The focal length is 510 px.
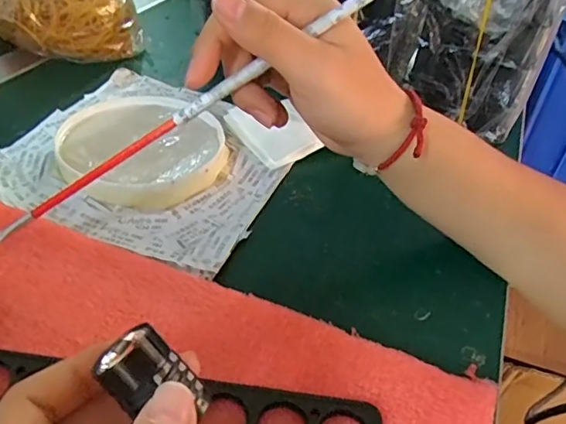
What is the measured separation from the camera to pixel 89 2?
46.1cm

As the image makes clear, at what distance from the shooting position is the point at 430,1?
389 millimetres

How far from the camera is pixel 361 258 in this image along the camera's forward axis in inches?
13.18

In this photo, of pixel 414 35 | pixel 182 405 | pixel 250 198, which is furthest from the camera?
pixel 414 35

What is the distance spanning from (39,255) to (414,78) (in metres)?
0.321

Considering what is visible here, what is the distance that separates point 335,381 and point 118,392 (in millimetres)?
121

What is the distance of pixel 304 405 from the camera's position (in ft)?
0.767

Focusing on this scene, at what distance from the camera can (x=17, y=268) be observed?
0.929 ft

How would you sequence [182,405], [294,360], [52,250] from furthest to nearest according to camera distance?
1. [52,250]
2. [294,360]
3. [182,405]

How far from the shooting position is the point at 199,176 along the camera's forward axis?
13.93 inches

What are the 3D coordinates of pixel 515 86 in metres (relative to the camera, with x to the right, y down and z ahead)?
(0.185, -0.100, 0.405)

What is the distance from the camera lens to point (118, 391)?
158 millimetres

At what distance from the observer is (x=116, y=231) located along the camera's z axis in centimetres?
32.3

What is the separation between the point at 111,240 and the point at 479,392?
0.225m

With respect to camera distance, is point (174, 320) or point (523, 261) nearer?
point (174, 320)

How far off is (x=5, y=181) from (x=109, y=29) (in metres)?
0.200

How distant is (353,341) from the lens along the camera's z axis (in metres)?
0.267

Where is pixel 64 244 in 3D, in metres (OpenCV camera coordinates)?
(-0.128, 0.019, 0.299)

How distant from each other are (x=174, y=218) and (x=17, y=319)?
0.365 feet

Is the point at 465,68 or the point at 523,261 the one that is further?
the point at 465,68

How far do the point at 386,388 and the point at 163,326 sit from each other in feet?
0.381

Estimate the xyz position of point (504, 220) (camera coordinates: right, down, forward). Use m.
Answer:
(0.128, 0.005, 0.295)

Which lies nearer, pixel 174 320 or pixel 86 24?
pixel 174 320
